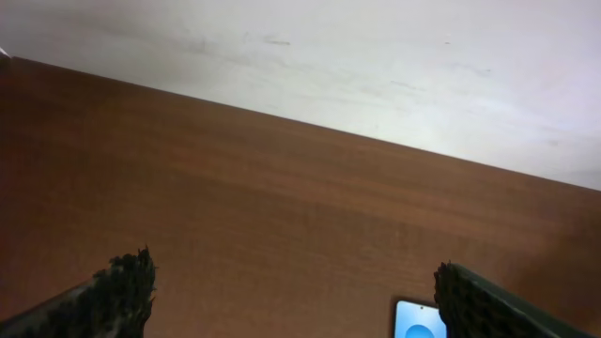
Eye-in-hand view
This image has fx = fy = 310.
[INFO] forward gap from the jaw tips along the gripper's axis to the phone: 22.1 cm
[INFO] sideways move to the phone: 16.7 cm right
